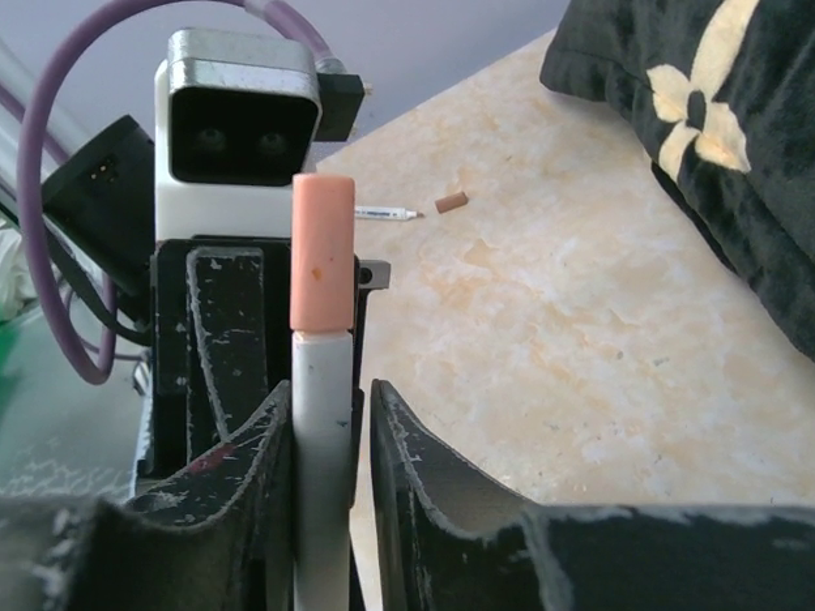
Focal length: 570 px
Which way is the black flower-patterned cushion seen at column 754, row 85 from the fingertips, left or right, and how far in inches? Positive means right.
8.5
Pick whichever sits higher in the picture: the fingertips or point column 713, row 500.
the fingertips
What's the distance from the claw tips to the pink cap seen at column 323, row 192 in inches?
2.3
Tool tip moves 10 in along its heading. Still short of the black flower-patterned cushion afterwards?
no
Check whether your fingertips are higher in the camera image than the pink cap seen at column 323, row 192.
no
